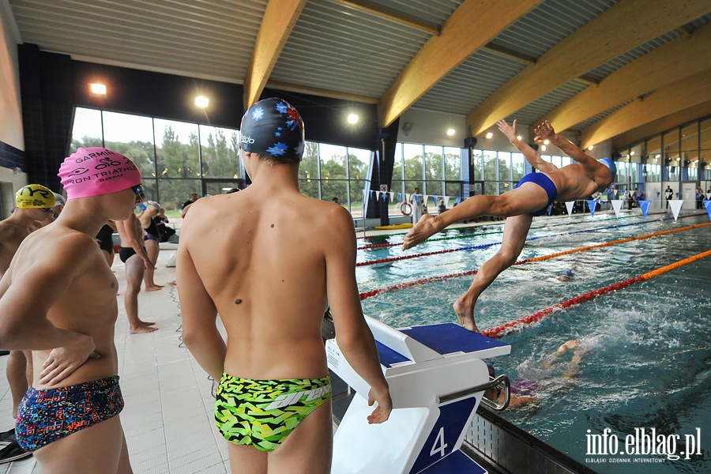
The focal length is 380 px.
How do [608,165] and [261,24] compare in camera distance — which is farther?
[261,24]

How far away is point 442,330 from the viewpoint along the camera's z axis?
1.64 meters

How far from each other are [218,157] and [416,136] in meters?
8.54

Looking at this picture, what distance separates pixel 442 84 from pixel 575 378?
1426 centimetres

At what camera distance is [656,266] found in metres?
6.37

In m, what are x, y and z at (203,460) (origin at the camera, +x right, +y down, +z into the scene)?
(-0.76, 1.12, 1.90)

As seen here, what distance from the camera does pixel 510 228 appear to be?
331cm

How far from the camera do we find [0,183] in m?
7.11

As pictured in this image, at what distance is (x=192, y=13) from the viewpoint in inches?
353

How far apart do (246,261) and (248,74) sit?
12169 mm

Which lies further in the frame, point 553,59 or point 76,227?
point 553,59

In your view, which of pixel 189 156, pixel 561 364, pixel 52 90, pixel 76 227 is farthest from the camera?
pixel 189 156

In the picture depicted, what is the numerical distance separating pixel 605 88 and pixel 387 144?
32.1ft

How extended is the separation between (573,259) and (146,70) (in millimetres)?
11933

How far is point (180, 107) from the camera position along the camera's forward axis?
37.8 feet

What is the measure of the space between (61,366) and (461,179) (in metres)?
18.8

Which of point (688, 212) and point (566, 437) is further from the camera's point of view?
point (688, 212)

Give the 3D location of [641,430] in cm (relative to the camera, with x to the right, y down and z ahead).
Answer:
(153, 104, 203)

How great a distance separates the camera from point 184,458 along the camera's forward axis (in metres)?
1.92

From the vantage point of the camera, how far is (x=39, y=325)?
0.99 metres

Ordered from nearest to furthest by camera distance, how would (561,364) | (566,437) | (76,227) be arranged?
1. (76,227)
2. (566,437)
3. (561,364)

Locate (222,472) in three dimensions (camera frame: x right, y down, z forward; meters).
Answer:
(-0.64, 1.12, 1.81)

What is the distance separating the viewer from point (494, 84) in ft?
51.4
